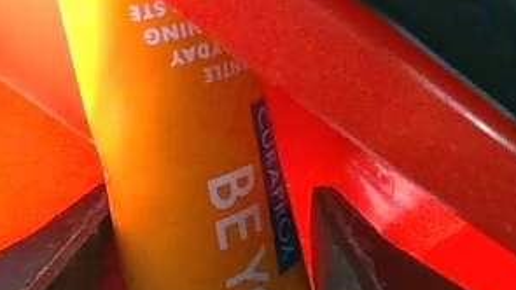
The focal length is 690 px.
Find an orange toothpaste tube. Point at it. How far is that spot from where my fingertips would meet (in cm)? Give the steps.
Where the fingertips would meet: at (221, 197), depth ≈ 14.9 cm
Orange toothpaste tube: at (210, 254), depth ≈ 11.4 cm
Ahead = object depth - fingertip depth = 11.4 - 14.9 = -3.5 cm
Right of the fingertips ≈ -0.1 cm
Down from the fingertips ≈ 0.5 cm
Distance = sqrt(ahead^2 + right^2 + down^2) = sqrt((-3.5)^2 + (-0.1)^2 + 0.5^2) = 3.5 cm
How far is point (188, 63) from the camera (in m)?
0.11
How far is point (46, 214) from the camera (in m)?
0.16
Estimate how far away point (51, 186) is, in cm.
16.9
